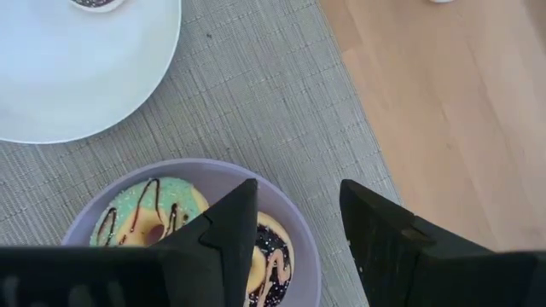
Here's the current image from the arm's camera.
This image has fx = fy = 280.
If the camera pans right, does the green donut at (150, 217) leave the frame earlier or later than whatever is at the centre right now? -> Earlier.
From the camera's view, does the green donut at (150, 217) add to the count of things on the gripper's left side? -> Yes.
